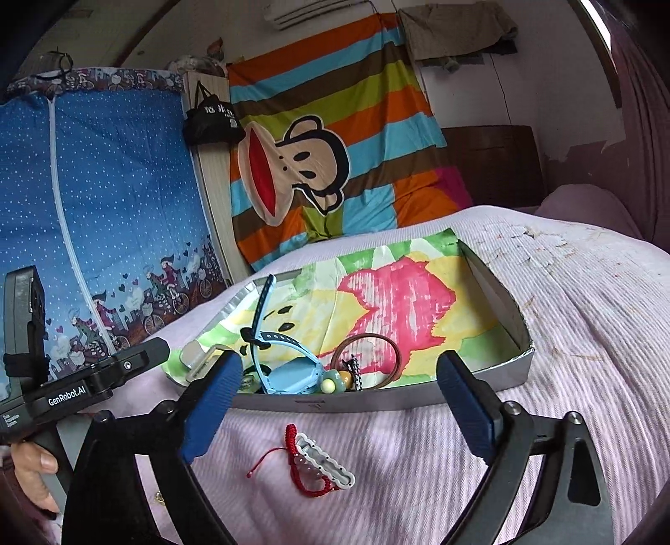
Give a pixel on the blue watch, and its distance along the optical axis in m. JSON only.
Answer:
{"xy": [293, 377], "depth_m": 0.208}

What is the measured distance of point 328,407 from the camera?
0.575ft

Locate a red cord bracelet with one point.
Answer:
(310, 465)

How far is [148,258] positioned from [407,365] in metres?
1.060

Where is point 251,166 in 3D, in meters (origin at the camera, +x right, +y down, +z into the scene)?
(-0.510, -0.701, 1.383)

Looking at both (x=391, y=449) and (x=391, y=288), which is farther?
(x=391, y=288)

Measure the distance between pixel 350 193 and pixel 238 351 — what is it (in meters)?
1.215

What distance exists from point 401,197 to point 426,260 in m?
0.973

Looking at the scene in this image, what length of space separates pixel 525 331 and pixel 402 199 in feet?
3.813

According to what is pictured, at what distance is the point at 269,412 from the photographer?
19.4 cm

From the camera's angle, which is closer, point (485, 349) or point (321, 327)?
point (485, 349)

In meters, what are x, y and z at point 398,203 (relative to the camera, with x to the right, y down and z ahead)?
(0.305, -0.393, 1.208)

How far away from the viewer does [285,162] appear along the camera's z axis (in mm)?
1381

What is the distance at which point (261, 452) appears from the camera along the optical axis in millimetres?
160

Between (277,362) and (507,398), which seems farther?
(277,362)

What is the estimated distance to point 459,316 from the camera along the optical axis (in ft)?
0.787

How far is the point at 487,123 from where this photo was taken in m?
1.156

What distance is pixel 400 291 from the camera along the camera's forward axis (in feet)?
1.051

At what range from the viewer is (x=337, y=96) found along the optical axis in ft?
4.334
